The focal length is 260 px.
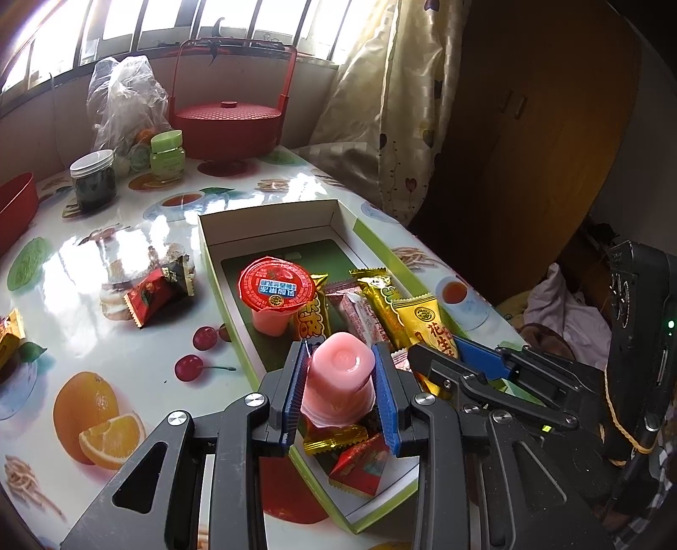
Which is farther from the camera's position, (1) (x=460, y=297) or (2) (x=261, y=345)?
(1) (x=460, y=297)

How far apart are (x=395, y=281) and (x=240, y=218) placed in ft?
0.493

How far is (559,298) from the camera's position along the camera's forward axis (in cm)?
68.3

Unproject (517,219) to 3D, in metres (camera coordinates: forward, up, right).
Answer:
(0.720, 0.222, 0.626)

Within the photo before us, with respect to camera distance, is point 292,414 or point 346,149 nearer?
point 292,414

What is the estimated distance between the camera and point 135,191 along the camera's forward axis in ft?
0.846

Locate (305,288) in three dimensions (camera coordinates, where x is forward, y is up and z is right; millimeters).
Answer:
(161, -3, -19)

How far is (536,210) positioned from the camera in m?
0.659

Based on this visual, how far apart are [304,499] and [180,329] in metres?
0.139

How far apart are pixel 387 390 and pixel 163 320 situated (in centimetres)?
16.4

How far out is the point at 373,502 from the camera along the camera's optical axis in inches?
4.40

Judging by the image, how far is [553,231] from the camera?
640 millimetres

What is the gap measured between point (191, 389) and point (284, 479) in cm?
7.9

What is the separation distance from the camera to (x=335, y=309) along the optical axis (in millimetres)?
196

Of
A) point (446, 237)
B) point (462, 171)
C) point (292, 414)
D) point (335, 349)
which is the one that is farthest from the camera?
point (446, 237)

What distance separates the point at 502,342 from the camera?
0.232 meters

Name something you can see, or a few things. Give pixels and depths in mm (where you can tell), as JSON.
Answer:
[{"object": "upturned pink jelly cup", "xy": [339, 381], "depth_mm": 103}, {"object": "bench", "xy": [106, 330]}, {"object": "open box", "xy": [271, 220], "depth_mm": 239}]

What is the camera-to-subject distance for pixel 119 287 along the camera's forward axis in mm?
163
